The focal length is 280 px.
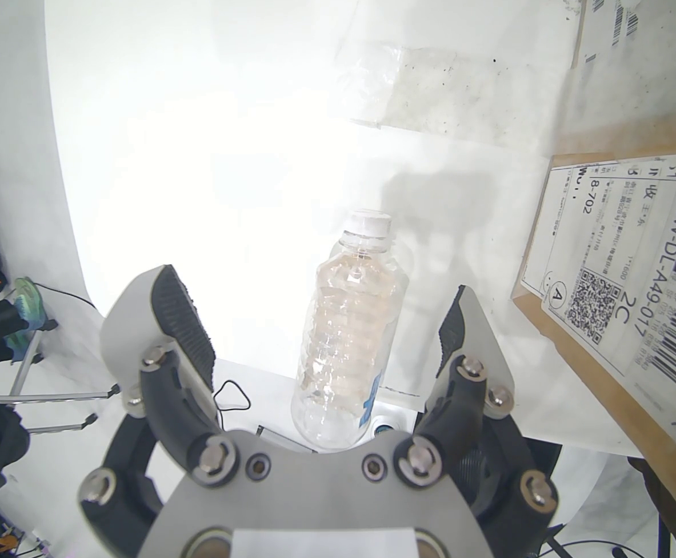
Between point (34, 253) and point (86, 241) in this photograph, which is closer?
point (86, 241)

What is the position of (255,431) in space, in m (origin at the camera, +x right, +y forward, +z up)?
(-0.370, 1.202, -0.690)

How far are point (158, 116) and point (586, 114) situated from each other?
284 millimetres

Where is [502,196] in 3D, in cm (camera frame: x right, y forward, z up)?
(10.8, 18.1, 5.4)

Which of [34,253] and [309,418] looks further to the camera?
[34,253]

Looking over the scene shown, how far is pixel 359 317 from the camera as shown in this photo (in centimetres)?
17.3

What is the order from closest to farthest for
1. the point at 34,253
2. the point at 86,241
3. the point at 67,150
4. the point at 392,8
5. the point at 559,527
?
the point at 392,8 → the point at 67,150 → the point at 86,241 → the point at 559,527 → the point at 34,253

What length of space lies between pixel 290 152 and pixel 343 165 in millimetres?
40

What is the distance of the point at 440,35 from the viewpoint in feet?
0.509

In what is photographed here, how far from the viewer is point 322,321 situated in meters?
0.182

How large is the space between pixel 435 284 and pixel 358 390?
0.317 feet

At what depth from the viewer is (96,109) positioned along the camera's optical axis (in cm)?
20.7

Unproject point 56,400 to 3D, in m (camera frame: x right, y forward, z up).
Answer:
(-1.215, 1.034, -0.529)

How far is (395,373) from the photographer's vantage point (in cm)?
24.8

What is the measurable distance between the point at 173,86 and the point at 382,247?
7.89 inches

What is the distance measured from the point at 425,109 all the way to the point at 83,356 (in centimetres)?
184.9

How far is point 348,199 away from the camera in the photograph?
200 millimetres

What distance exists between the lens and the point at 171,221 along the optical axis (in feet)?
0.769

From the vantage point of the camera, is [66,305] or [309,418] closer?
[309,418]

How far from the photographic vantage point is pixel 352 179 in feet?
0.638

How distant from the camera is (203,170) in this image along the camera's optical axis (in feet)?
0.693

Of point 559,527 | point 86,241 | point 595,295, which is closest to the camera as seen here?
point 595,295

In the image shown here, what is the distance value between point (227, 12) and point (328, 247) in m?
0.177
